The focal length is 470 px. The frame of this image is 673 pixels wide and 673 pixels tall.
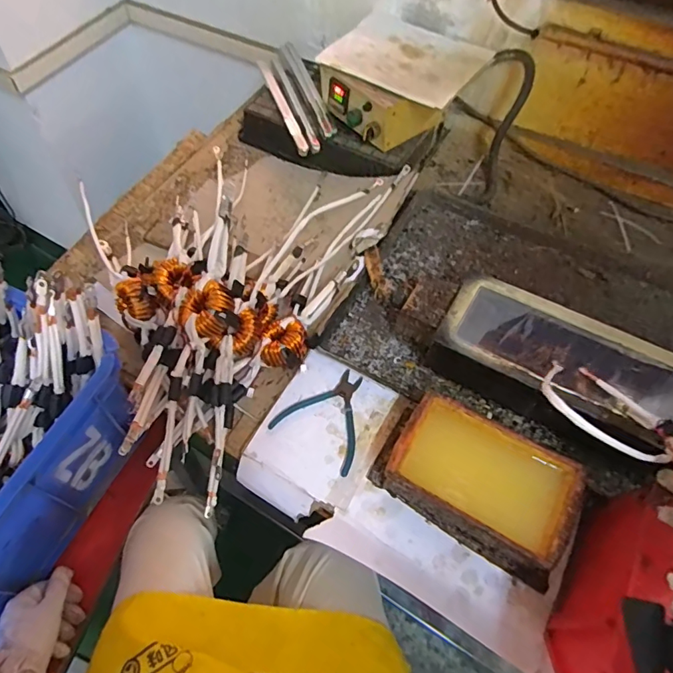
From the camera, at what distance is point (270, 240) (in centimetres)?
88.1

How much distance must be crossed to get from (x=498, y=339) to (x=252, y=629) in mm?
487

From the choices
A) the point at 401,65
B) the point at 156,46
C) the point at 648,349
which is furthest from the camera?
the point at 156,46

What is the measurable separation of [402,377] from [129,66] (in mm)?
1163

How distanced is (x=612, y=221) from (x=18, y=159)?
4.980ft

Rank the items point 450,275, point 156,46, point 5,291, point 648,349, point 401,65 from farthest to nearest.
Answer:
point 156,46
point 401,65
point 450,275
point 648,349
point 5,291

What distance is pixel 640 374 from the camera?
0.638 m

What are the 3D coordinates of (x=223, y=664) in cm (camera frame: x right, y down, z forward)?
(-13.5, 39.1, 50.7)

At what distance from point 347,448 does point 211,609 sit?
0.268 meters

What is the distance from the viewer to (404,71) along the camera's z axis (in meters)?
0.884

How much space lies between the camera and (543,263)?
32.88 inches

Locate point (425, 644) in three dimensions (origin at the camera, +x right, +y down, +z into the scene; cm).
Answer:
(22.6, 81.4, 120.3)

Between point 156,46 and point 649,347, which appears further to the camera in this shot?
point 156,46

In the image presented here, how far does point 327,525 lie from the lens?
1.834ft

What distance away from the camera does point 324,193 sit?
3.031ft

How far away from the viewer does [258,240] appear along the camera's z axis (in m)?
0.871

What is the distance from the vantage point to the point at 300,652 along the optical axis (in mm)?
532

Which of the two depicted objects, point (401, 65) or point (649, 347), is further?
point (401, 65)

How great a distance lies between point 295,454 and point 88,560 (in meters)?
0.320

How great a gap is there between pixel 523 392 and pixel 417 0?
0.770 metres

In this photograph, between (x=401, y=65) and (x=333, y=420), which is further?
(x=401, y=65)

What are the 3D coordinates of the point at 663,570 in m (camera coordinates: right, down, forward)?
(0.291, 0.216, 0.454)

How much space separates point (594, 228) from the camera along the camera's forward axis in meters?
0.909
